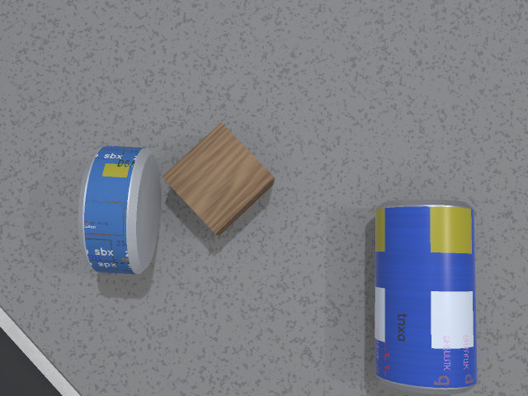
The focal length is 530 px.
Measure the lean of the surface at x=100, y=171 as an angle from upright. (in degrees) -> 62
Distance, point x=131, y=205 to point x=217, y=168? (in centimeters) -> 7.1
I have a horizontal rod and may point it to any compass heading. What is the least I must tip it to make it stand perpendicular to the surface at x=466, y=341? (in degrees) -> 57
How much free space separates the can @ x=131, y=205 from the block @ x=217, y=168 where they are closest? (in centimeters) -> 0.6
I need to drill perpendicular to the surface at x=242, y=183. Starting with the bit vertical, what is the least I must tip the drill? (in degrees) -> 0
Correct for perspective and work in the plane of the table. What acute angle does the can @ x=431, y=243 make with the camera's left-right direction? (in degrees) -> 89
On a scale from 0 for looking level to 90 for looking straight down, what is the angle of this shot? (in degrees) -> 84
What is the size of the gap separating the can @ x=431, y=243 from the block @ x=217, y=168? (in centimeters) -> 7.4
